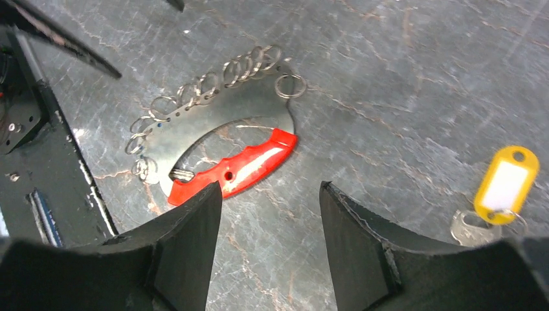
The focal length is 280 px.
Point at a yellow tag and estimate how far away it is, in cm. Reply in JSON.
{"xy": [513, 168], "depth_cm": 16.1}
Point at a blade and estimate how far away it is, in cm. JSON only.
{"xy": [25, 17], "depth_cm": 12.5}
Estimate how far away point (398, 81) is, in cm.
19.2
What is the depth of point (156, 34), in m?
0.27
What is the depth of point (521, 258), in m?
0.03
